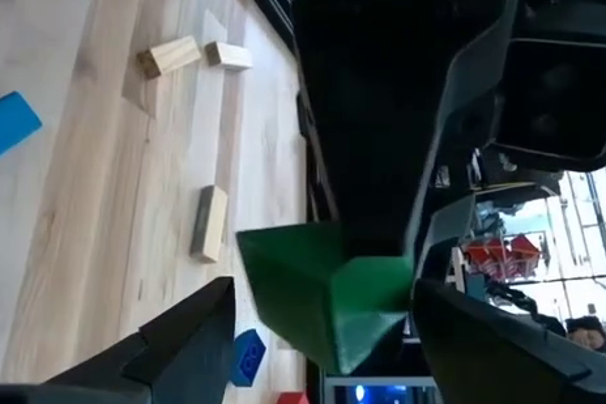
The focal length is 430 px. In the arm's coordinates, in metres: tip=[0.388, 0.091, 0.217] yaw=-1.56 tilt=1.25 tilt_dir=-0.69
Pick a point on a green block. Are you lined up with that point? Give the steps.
Green block: pixel (325, 289)
Spot straight below the gripper: (336, 294)
Gap right in the picture ≈ -0.021 m
Gap up in the picture ≈ -0.005 m
Picture right, in the arm's axes = (cos(yaw), sin(yaw)) = (cos(-1.56), sin(-1.56)) = (0.011, -1.000)
Picture up, in the arm's axes = (-sin(yaw), cos(yaw)) = (1.000, 0.011)
Move = gap right × picture right + gap up × picture up = -0.021 × (0.011, -1.000) + (-0.005) × (1.000, 0.011) = (-0.005, 0.021) m
Target = tip + move = (0.388, 0.091) + (-0.005, 0.021) = (0.383, 0.112) m
Distance to move = √((-0.005)² + 0.021²) = 0.022 m
Lined up (within 0.02 m)? 0.022 ≥ 0.02, so no
